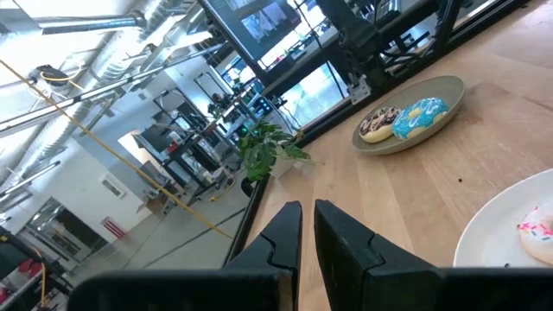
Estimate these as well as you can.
In the end effector's own frame, reaching the white plate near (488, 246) takes a move of 16.0 centimetres right, 8.9 centimetres down and 9.1 centimetres forward.
The separation between the fingertips and the pink-white sprinkled donut measures 20.2 centimetres.
